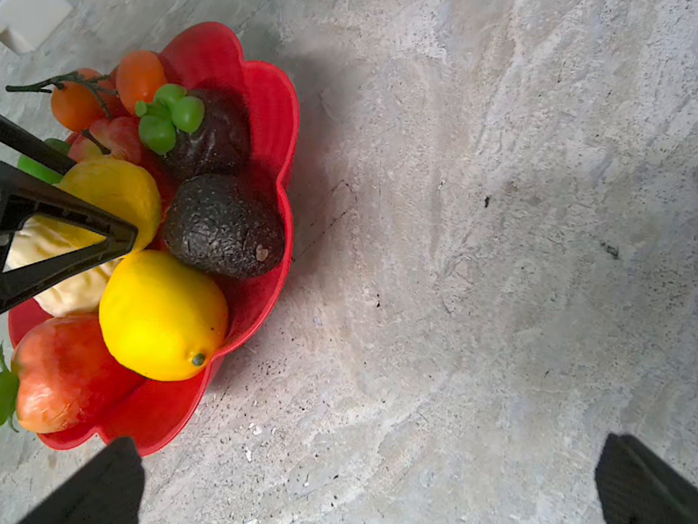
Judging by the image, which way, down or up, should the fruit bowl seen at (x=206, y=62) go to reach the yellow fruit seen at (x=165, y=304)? down
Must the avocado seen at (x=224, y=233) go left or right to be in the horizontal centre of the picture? right
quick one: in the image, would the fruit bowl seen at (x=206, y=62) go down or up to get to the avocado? down
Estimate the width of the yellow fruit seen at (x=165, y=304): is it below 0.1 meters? yes
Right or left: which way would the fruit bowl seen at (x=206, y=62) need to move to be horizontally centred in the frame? right
